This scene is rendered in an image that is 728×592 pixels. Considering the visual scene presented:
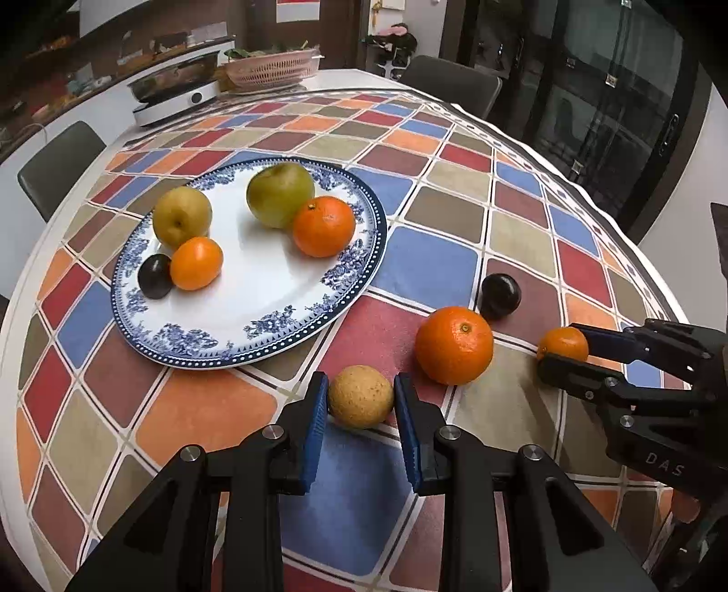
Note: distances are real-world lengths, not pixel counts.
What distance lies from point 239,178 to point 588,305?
0.338m

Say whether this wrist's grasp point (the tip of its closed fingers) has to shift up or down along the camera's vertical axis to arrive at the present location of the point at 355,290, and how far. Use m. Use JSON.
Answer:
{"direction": "up", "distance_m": 0.045}

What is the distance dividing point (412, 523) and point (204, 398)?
0.122 metres

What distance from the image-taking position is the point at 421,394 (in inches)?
5.39

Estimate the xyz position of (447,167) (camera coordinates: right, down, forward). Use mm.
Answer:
(100, -163, 282)

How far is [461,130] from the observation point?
38.2 centimetres

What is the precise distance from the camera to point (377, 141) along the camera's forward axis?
0.310 meters

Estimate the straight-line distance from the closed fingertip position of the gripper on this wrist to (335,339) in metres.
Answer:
0.031

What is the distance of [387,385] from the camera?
114 millimetres

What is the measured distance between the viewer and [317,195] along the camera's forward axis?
218 mm

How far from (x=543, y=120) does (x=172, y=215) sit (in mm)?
1534

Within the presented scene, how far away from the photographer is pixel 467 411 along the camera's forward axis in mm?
132

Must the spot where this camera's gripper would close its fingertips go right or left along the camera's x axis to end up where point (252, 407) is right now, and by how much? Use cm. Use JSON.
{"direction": "left", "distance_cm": 5.4}

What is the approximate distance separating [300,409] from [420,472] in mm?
48

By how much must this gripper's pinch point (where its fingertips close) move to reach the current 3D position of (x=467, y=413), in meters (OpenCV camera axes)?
(0.055, 0.019, 0.001)

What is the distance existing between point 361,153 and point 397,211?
0.120 m

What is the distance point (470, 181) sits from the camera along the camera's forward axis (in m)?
0.268

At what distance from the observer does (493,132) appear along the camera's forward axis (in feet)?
1.333

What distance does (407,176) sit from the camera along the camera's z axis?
25.9 centimetres

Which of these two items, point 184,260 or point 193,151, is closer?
point 184,260

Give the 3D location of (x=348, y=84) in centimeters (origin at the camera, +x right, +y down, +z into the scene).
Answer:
(-3.4, -60.0, 56.9)

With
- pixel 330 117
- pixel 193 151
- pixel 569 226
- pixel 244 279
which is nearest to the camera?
pixel 244 279

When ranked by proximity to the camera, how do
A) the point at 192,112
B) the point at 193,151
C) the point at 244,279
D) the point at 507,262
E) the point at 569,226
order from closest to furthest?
the point at 244,279
the point at 507,262
the point at 569,226
the point at 193,151
the point at 192,112

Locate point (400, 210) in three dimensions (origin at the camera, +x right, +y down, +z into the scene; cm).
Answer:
(3.3, -8.3, 22.2)

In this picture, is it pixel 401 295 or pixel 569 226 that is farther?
pixel 569 226

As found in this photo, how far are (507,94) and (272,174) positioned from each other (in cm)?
167.1

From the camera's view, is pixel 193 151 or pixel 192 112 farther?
pixel 192 112
